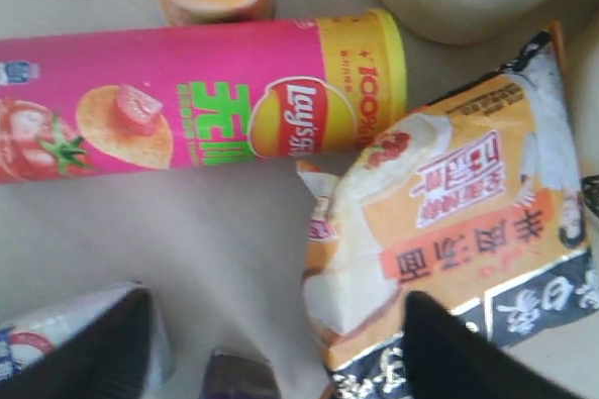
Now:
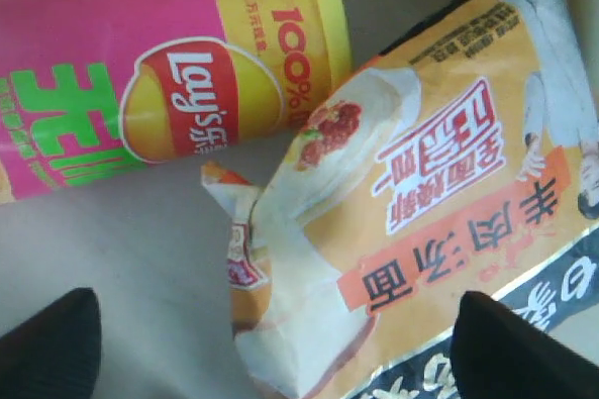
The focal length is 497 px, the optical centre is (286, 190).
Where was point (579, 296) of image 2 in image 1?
[558, 309]
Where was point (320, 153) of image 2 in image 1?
[381, 160]
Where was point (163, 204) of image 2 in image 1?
[250, 195]
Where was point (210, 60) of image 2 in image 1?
[314, 92]
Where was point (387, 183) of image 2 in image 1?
[421, 190]
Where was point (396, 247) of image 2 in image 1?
[422, 238]
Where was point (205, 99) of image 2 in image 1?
[305, 117]
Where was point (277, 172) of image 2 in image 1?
[351, 167]
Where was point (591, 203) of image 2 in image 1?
[569, 235]
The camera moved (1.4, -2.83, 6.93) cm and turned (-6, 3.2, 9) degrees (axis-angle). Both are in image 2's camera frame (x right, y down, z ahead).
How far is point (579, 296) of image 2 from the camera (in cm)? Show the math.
Match in image 1: (558, 309)
Lens distortion: small
With the camera's turn undone = (558, 309) rotated by (6, -3.2, -9) degrees = (530, 213)
Parallax in y = 213 - 296 = -83 px
Pixels from centre = 213 - 190 = 23 px
Depth = (focal length * move down - pixels from centre * move ahead) / parallax = (497 * (-2.83) - 23 * 6.93) / (-83) = (-1406.51 - 159.39) / (-83) = -1565.9 / (-83) = 18.9 cm
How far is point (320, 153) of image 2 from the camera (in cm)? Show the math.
Match in image 1: (381, 160)
Lens distortion: small
With the camera's turn undone = (381, 160) rotated by (6, -3.2, -9) degrees = (344, 95)
Parallax in y = 95 - 153 = -58 px
Pixels from centre = 95 - 190 = -95 px
Depth = (focal length * move down - pixels from centre * move ahead) / parallax = (497 * (-2.83) - (-95) * 6.93) / (-58) = (-1406.51 - (-658.35)) / (-58) = -748.16 / (-58) = 12.9 cm
